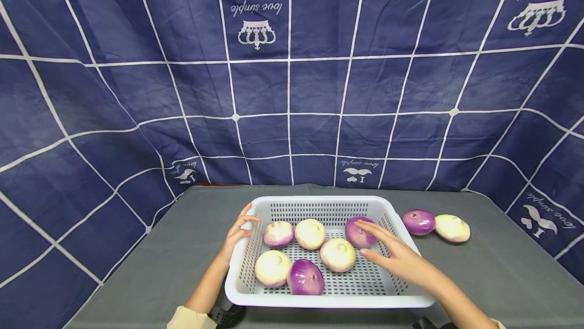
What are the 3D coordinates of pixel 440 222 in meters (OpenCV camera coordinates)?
(0.358, 0.160, 0.519)

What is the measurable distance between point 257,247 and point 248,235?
6.4 centimetres

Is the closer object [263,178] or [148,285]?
[148,285]

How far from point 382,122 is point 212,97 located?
472 mm

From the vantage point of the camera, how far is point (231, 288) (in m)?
0.344

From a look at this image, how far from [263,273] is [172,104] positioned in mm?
528

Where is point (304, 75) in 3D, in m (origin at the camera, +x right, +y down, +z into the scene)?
(0.023, -0.259, 0.549)

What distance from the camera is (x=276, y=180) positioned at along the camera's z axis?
75.3 centimetres

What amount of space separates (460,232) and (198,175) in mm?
802

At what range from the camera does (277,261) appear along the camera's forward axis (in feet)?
1.385

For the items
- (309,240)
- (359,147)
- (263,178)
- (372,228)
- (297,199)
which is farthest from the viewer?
(263,178)

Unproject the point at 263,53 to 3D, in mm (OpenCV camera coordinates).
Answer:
(-80, -305, 519)

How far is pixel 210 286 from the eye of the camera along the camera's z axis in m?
0.382

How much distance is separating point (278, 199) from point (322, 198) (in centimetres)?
11.5

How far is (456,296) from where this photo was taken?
11.34 inches

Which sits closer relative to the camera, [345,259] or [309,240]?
[345,259]

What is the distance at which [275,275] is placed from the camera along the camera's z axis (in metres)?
0.410

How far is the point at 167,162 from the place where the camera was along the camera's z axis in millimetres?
617

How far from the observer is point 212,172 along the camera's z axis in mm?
737

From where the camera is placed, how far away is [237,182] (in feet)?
2.513

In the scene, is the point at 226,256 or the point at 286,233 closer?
the point at 226,256

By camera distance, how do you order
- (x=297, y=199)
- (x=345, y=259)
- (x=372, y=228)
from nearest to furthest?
(x=372, y=228), (x=345, y=259), (x=297, y=199)

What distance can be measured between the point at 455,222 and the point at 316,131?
438 millimetres
